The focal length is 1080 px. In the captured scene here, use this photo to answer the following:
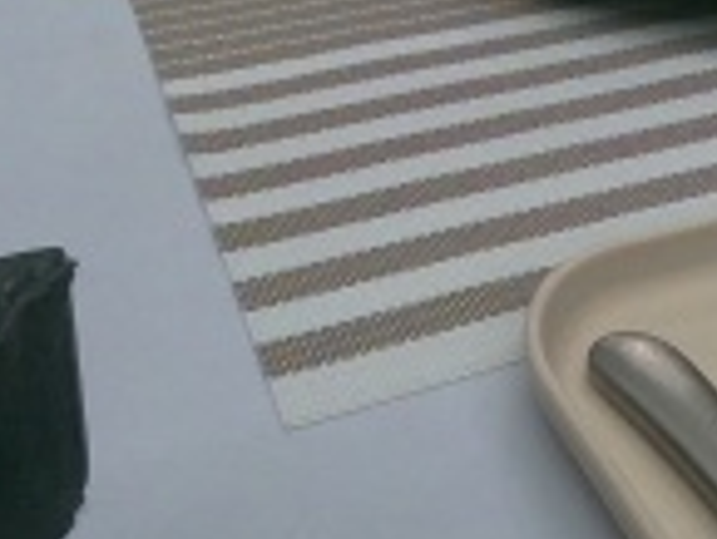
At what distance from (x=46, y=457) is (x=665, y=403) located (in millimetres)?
137

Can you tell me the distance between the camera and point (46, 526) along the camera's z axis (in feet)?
0.29

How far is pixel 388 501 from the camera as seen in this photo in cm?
19.5

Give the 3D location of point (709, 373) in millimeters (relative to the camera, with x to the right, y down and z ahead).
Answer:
(70, 21, 211)

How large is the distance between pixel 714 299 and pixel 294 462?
0.318ft

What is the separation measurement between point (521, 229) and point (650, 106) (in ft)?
0.23

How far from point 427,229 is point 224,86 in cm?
9.5

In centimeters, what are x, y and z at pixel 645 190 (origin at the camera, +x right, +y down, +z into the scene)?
(7.3, -2.0, 26.6)

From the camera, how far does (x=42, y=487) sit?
88 mm

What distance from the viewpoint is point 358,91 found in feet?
1.03

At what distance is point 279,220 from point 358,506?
0.09 metres

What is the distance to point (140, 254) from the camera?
0.26 m

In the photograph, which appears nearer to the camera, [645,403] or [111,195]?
[645,403]

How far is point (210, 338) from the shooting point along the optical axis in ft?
0.76

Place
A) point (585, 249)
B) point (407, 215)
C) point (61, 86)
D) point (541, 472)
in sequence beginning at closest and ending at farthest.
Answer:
point (541, 472) < point (585, 249) < point (407, 215) < point (61, 86)

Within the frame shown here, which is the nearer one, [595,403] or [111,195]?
[595,403]

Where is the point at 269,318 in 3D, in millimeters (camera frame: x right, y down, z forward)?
(-19, 10, 236)

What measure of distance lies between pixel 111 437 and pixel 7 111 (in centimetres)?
14.0

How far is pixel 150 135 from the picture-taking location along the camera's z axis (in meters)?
0.30

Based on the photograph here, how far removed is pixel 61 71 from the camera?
1.094 ft

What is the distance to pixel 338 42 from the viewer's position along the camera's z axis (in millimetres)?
341

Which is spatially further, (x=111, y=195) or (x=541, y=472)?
(x=111, y=195)

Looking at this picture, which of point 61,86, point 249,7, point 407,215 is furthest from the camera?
point 249,7
